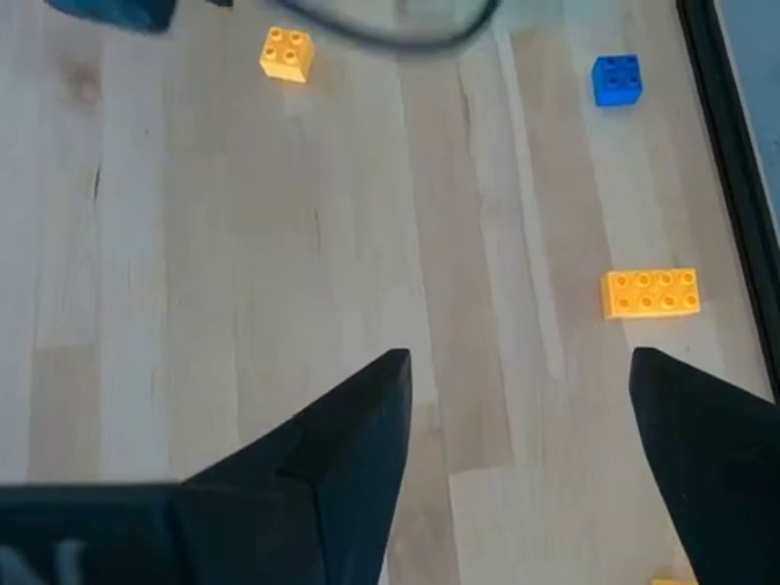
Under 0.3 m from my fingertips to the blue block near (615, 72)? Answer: No.
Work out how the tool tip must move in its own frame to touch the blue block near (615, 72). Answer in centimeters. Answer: Right: 11.0 cm, up: 7.2 cm and forward: 35.1 cm.
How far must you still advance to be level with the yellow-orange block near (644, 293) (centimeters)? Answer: 25.6 cm.
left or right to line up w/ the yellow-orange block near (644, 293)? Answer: Right.
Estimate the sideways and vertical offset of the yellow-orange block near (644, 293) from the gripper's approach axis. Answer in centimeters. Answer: Right: 12.0 cm and down: 7.9 cm.
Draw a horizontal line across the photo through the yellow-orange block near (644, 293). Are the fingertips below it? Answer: Yes.
